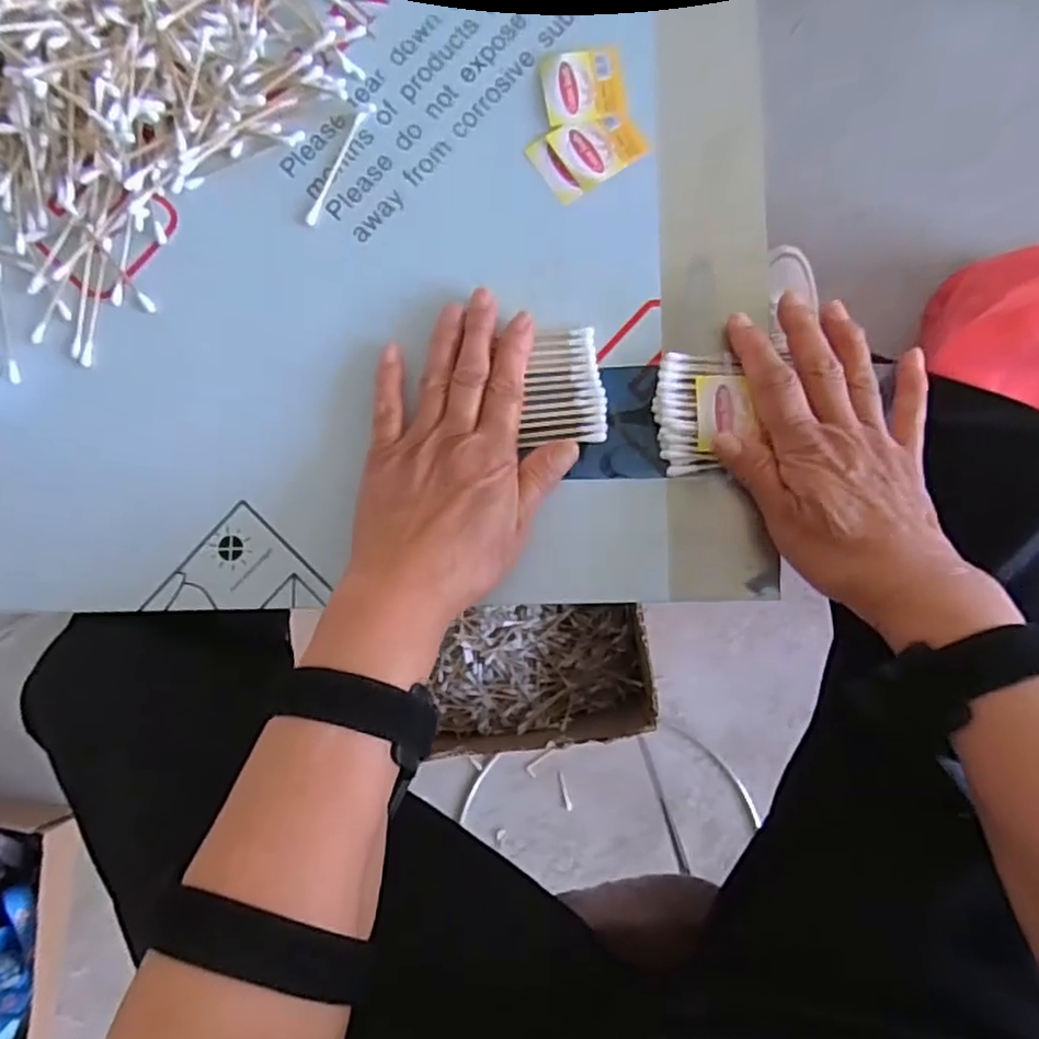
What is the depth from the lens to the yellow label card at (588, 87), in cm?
38.7
